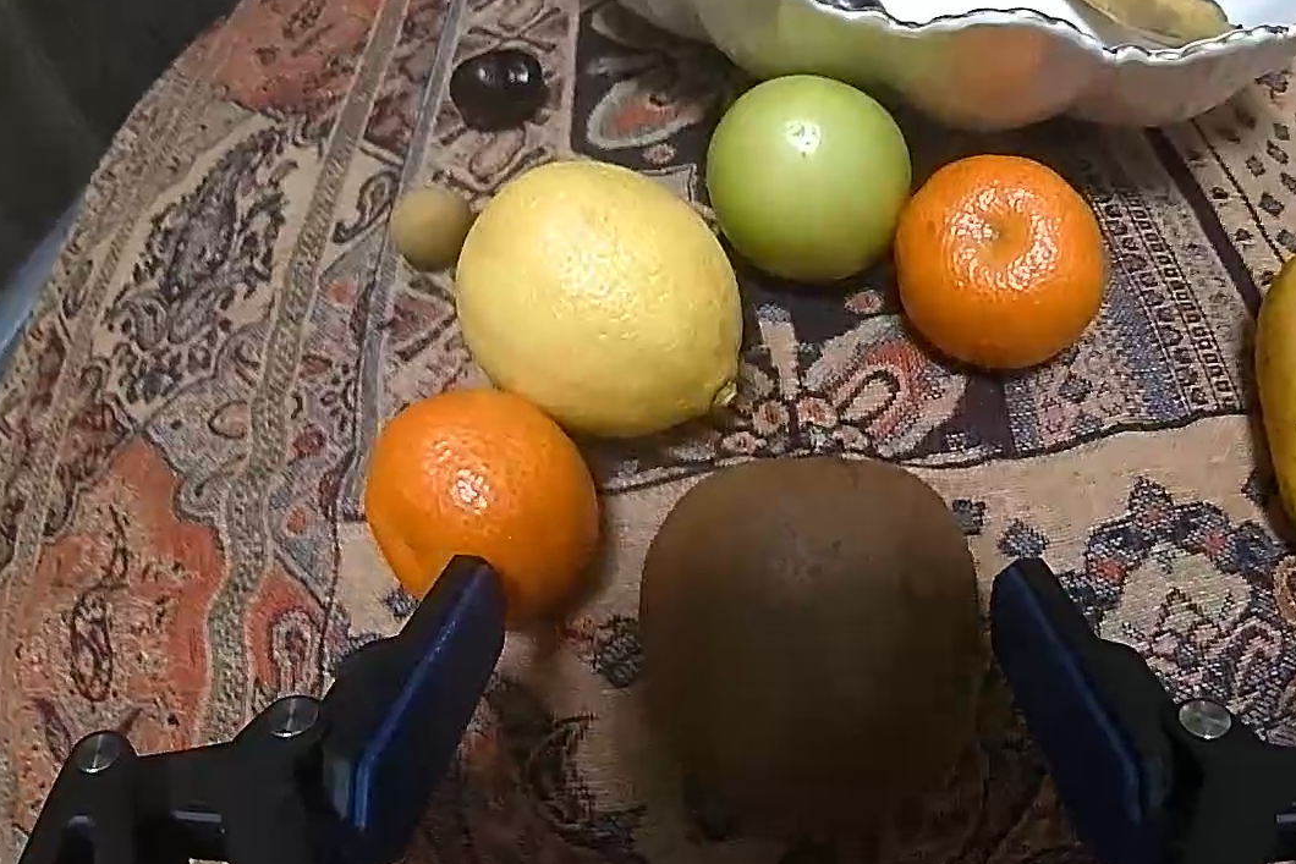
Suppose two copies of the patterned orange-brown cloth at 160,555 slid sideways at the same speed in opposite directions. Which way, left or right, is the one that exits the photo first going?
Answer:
left
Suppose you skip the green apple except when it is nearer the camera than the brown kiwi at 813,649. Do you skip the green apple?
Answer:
yes
